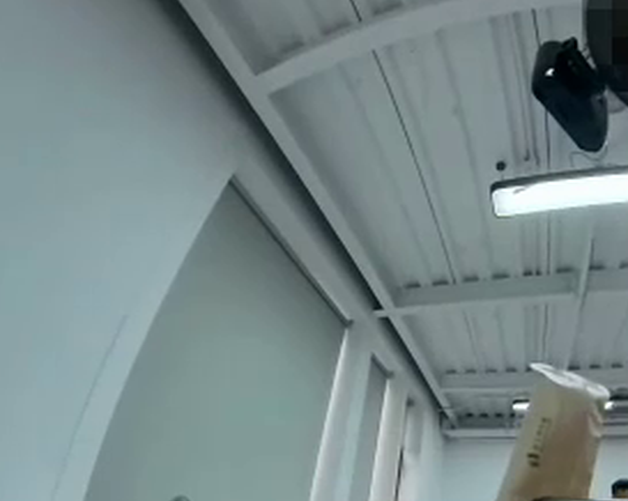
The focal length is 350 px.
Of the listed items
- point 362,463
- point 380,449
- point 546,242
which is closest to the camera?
point 546,242

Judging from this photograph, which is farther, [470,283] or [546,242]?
[470,283]

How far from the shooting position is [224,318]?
1.698 metres

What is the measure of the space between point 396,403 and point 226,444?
7.007 ft

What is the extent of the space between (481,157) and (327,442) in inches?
81.61

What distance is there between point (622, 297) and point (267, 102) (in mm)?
2897

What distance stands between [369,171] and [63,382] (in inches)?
72.27

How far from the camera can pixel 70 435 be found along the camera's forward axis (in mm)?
817

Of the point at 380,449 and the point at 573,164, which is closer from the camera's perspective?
the point at 573,164

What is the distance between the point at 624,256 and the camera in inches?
75.88

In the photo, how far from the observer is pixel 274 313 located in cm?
204.1

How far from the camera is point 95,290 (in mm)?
1027

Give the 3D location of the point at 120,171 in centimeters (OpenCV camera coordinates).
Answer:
(-67.1, -29.9, 120.5)

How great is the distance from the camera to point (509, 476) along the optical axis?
0.122 metres

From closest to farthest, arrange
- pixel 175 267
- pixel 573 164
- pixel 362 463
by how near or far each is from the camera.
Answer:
pixel 175 267 → pixel 573 164 → pixel 362 463

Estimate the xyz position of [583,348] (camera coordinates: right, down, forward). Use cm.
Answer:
(269.4, 84.4, 276.3)

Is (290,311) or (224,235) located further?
(290,311)

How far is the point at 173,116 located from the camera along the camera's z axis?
145.9cm

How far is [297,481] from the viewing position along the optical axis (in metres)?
1.840

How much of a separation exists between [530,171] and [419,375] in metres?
2.635

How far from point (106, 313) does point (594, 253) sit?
2.784 meters

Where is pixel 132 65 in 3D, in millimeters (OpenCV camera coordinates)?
(-706, -746, 1311)

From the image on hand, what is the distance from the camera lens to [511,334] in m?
2.935
